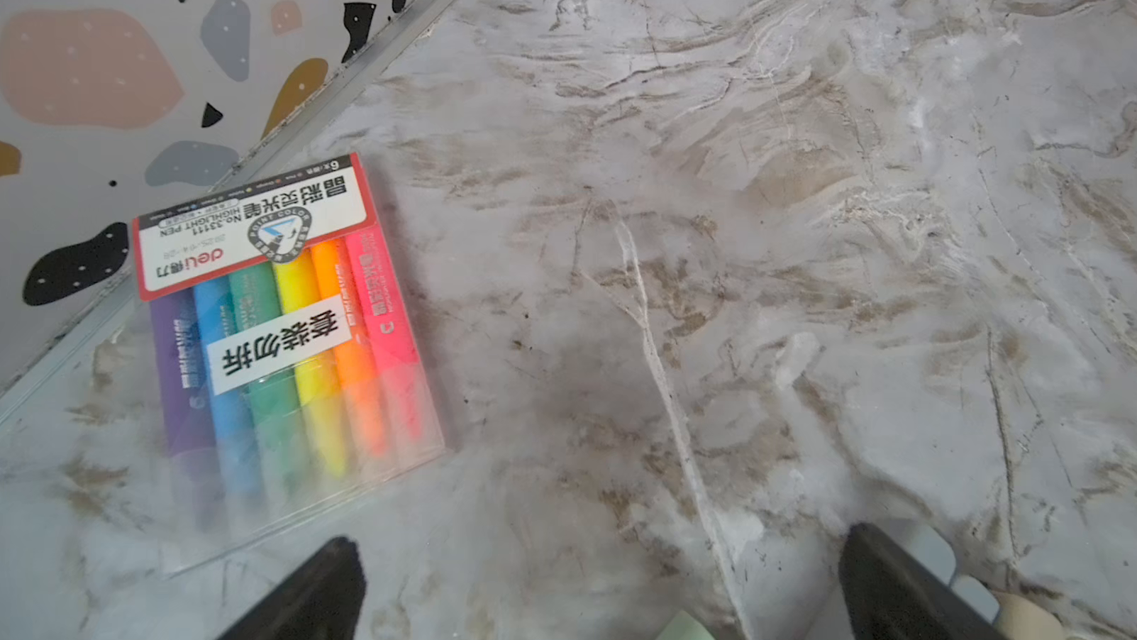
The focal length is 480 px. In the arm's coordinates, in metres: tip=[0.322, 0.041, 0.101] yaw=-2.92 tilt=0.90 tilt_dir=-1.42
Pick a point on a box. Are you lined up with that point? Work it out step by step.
Box: at (295, 392)
Going straight down, the gripper lands at: (570, 542)
Offset right in the picture ≈ -0.105 m
Offset up in the picture ≈ 0.048 m
Picture right, in the arm's axes = (cos(yaw), sin(yaw)) = (cos(-2.92), sin(-2.92)) = (-0.976, -0.220)
Picture up, in the arm's axes = (-sin(yaw), cos(yaw)) = (0.220, -0.976)
Move = offset right × picture right + offset up × picture up = -0.105 × (-0.976, -0.220) + 0.048 × (0.220, -0.976) = (0.113, -0.024) m
Target = tip + move = (0.322, 0.041) + (0.113, -0.024) = (0.435, 0.017) m
Distance to move = √(0.113² + (-0.024)²) = 0.116 m
Lined up (within 0.02 m)? 0.116 ≥ 0.02, so no
